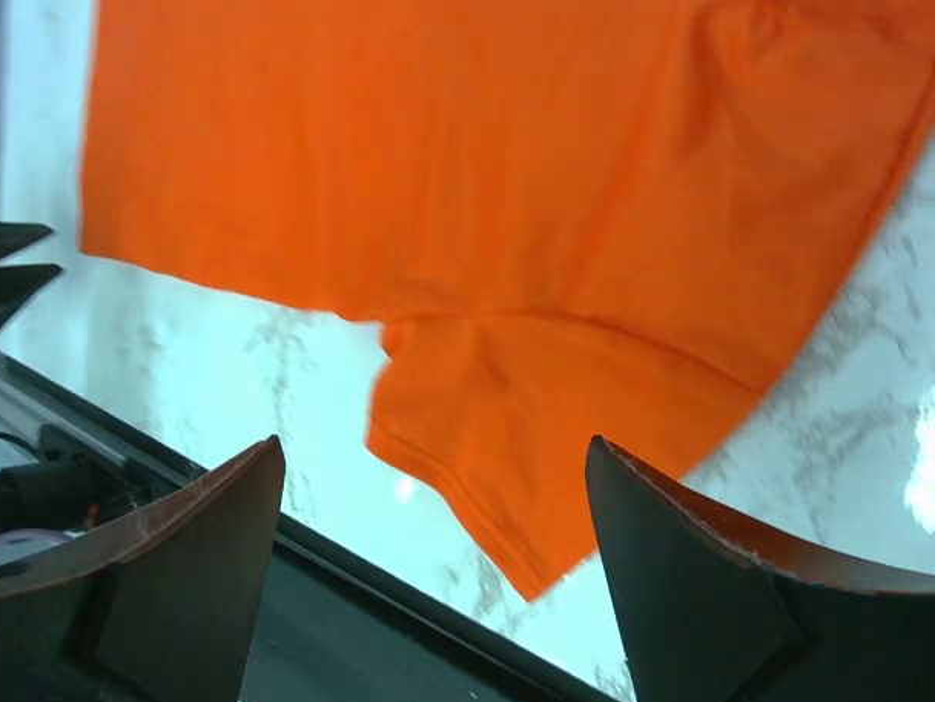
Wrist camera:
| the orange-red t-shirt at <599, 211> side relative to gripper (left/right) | right |
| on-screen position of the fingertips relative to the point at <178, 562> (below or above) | above |
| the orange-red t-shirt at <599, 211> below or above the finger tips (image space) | above |
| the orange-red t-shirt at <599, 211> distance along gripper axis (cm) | 13.0 |
